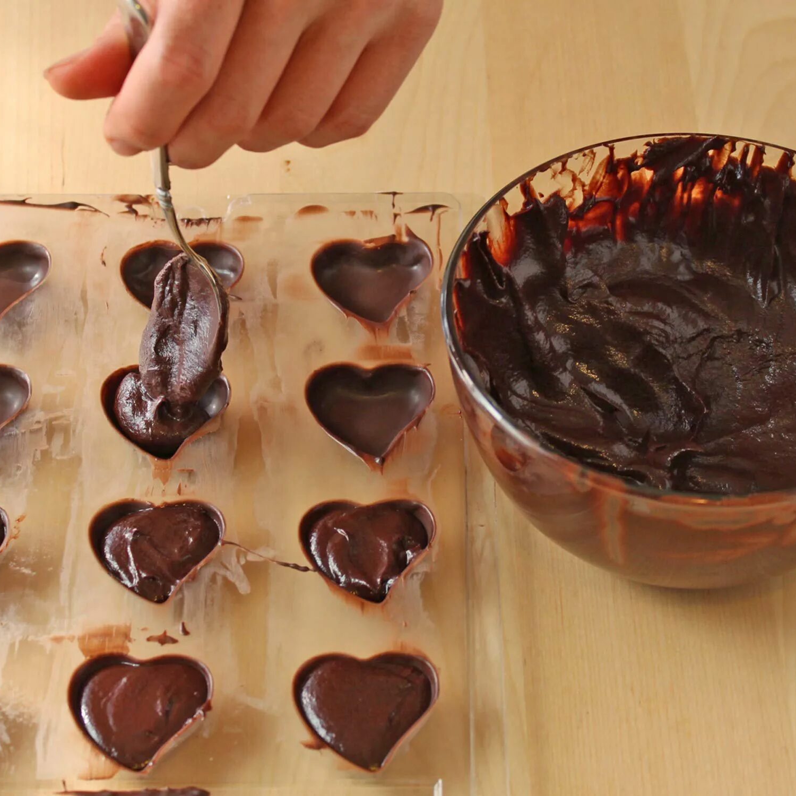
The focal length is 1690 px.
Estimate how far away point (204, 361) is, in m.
0.492
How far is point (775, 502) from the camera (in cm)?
40.1
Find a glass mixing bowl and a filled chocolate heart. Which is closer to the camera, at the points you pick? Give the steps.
Glass mixing bowl: at (664, 513), depth ≈ 40.8 cm
Filled chocolate heart: at (364, 703), depth ≈ 45.5 cm
Compare the depths: 40.8 < 45.5
Closer: glass mixing bowl
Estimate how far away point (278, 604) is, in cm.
47.5
